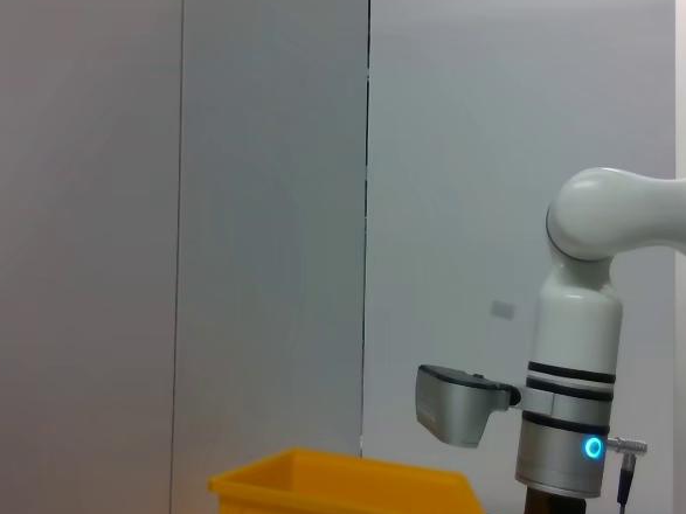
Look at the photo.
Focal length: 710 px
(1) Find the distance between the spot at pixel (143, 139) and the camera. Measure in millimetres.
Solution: 617 millimetres
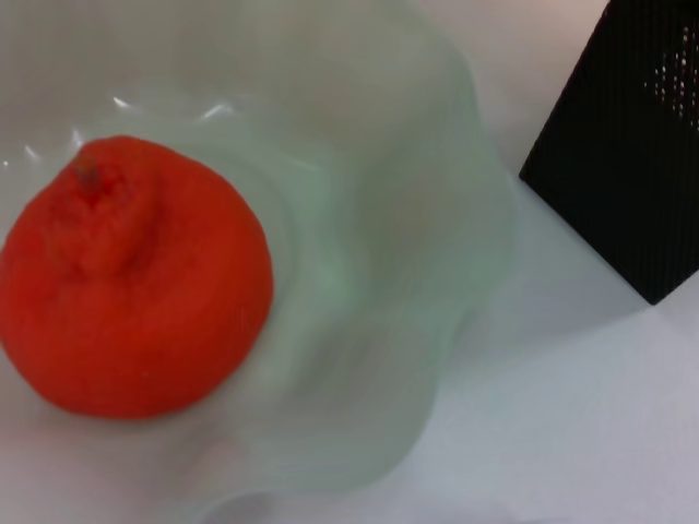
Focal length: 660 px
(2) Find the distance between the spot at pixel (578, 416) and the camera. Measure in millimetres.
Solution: 230 millimetres
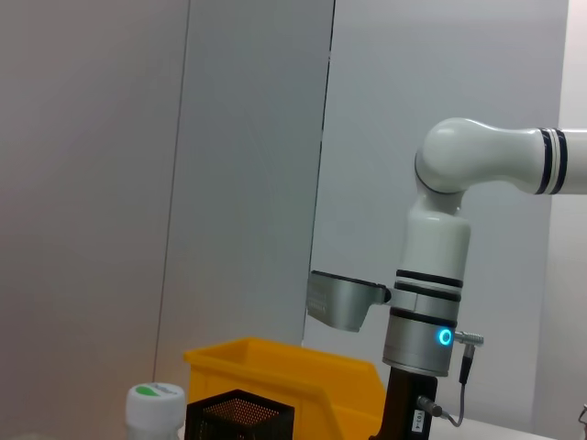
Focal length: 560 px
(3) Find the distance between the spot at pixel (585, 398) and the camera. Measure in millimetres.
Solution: 1666 millimetres
